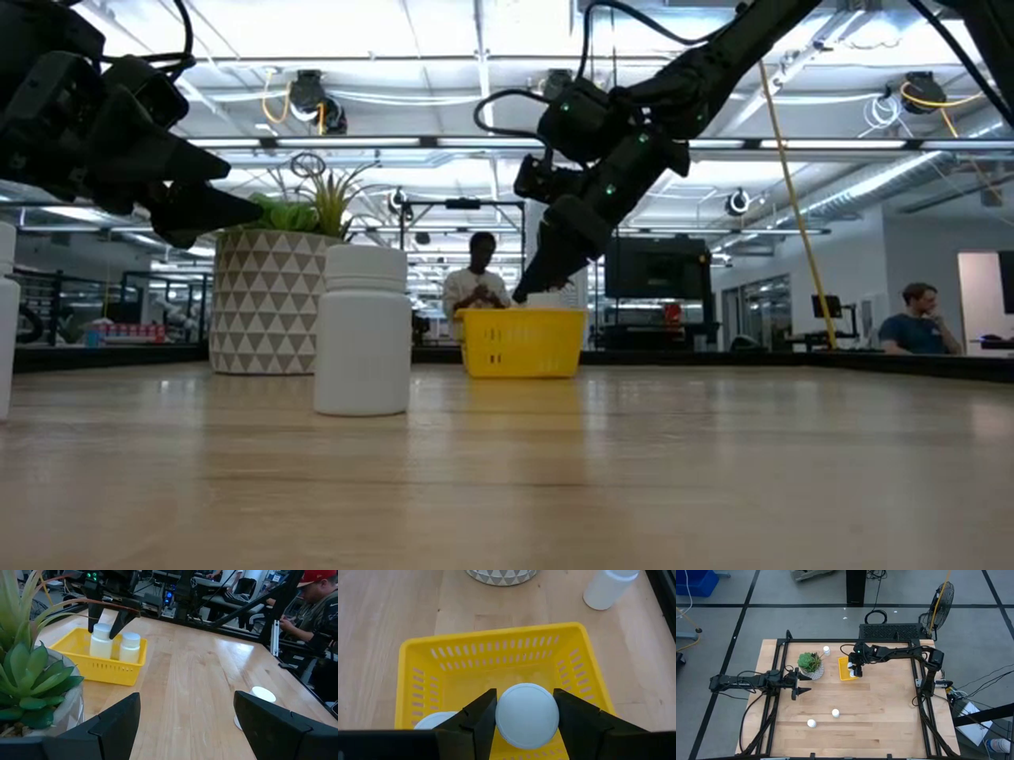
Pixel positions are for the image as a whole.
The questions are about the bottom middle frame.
- What is the distance that the fingertips are from the white pill bottle at pixel x=527, y=715?
- 1.7 centimetres
- Report the horizontal and vertical correction that brings the gripper in line with the cap at pixel x=512, y=720.
- 0.8 centimetres left / 0.6 centimetres down
- So how far away from us is the cap at pixel x=512, y=720 in this picture?
- 9.4 centimetres
